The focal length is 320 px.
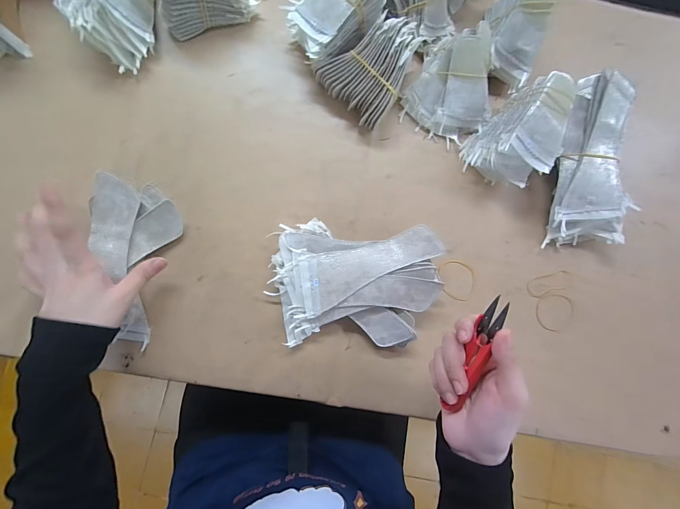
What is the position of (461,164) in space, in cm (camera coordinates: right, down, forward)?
(15.4, -11.4, 40.0)

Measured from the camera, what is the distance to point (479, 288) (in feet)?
1.292

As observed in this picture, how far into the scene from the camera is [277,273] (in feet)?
1.170

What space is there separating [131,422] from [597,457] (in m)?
1.573

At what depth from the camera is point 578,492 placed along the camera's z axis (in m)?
1.109

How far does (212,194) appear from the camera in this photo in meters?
0.371

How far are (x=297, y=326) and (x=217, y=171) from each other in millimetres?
205

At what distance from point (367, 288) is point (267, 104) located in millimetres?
253

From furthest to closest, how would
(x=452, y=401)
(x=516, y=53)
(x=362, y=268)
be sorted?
(x=516, y=53)
(x=362, y=268)
(x=452, y=401)

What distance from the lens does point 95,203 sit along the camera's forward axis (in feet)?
1.059

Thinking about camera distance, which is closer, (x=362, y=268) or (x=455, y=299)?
(x=362, y=268)

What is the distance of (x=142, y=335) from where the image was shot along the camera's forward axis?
1.149 feet

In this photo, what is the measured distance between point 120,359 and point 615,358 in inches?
23.13

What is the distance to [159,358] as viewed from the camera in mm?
352

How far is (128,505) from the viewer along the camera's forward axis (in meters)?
0.954

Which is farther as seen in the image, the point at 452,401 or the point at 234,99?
the point at 234,99

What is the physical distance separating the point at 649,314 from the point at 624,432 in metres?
0.145

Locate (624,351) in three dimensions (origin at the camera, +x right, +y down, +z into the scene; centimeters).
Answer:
(35.5, 12.1, 39.4)

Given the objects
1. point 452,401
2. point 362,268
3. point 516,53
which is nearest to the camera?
point 452,401

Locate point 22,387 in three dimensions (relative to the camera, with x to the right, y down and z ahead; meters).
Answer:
(-0.261, 0.109, 0.260)

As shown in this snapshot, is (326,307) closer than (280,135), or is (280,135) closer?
(326,307)

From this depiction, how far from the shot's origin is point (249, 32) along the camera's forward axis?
1.291ft

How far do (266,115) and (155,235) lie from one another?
0.190 meters
